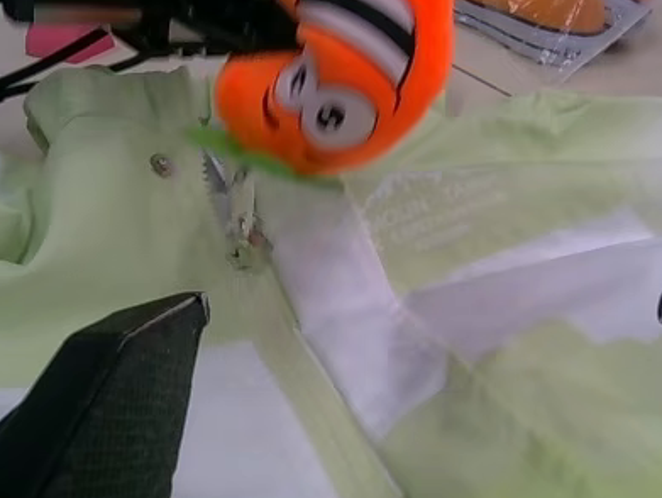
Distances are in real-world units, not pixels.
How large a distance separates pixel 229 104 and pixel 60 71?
0.133m

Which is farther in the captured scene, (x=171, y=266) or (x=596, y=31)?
(x=596, y=31)

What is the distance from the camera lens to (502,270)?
266mm

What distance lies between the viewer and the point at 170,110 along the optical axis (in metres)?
0.301

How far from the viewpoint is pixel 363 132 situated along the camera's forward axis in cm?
17.3

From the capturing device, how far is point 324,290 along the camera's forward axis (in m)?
0.254

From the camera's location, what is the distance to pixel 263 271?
0.261m

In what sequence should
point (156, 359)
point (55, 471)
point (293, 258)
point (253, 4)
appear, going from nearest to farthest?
point (55, 471) < point (156, 359) < point (253, 4) < point (293, 258)

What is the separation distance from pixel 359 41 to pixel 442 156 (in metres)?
0.182

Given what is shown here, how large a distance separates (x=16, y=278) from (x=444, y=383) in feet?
0.462

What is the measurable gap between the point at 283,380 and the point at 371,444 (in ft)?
0.129

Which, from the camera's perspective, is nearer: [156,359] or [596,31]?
[156,359]

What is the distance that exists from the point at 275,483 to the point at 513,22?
1.383 ft

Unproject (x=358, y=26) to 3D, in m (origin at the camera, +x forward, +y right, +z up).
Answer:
(0.155, 0.006, 0.051)

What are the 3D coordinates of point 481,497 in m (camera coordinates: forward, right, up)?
(0.176, 0.040, -0.066)

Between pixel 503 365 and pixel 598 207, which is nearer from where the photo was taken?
pixel 503 365

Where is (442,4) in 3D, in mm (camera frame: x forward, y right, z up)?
(156, 26, 58)

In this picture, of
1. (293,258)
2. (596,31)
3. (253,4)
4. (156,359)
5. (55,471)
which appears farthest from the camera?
(596,31)

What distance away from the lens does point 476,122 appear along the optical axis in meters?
0.348

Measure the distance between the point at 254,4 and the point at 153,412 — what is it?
5.79 inches

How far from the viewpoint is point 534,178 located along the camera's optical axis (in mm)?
319

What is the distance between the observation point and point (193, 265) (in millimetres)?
261

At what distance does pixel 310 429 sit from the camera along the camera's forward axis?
0.203 meters
